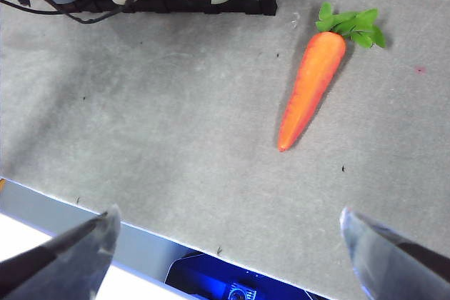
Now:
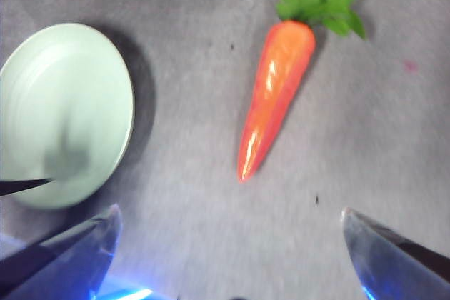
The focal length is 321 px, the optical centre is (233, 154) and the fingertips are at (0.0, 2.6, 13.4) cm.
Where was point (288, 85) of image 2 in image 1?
[324, 78]
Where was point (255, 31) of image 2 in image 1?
[297, 44]
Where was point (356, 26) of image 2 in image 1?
[378, 39]
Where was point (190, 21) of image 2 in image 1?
[245, 37]
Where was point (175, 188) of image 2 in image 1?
[223, 160]
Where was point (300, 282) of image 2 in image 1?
[326, 234]
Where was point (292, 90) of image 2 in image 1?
[326, 82]
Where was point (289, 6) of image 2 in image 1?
[326, 23]
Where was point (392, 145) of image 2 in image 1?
[405, 126]
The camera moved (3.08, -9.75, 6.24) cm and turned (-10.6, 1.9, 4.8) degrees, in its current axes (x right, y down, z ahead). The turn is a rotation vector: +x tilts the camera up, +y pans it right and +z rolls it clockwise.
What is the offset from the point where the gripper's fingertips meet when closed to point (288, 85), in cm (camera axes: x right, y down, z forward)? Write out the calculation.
Match in image 1: (324, 78)
Lens distortion: small
Without the rotation = (324, 78) rotated by (10.6, -1.9, -4.8) degrees = (309, 5)
Shift in y = 5 − 85 = -80 px
Pixels from centre = 5 − 154 = -149 px
Depth = (focal length × move down − pixels from centre × move ahead) / shift = (321 × (-9.75) − (-149) × 6.24) / (-80) = (-3129.75 − (-929.76)) / (-80) = -2199.99 / (-80) = 27.5 cm
Right of the camera = (x − centre x) × depth / focal length = (288 − 233) × 27.5 / 321 = 4.7 cm
Down from the camera = (y − centre y) × depth / focal length = (85 − 154) × 27.5 / 321 = -5.9 cm
Offset = (right, down, depth) − fingertips = (4.7, -5.9, 27.5) − (0.0, 2.6, 13.4) = (4.7, -8.5, 14.1) cm
Between the fingers? no
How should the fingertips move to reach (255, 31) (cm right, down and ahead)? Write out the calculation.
Match in image 1: (297, 44)
Lens distortion: small
Without the rotation = (297, 44) rotated by (10.6, -1.9, -4.8) degrees = (278, -32)
Shift in y = -32 − 31 = -63 px
Pixels from centre = -32 − 154 = -186 px
Depth = (focal length × move down − pixels from centre × move ahead) / shift = (321 × (-9.75) − (-186) × 6.24) / (-63) = (-3129.75 − (-1160.64)) / (-63) = -1969.11 / (-63) = 31.3 cm
Right of the camera = (x − centre x) × depth / focal length = (255 − 233) × 31.3 / 321 = 2.1 cm
Down from the camera = (y − centre y) × depth / focal length = (31 − 154) × 31.3 / 321 = -12.0 cm
Offset = (right, down, depth) − fingertips = (2.1, -12.0, 31.3) − (0.0, 2.6, 13.4) = (2.1, -14.6, 17.9) cm
Between the fingers? no
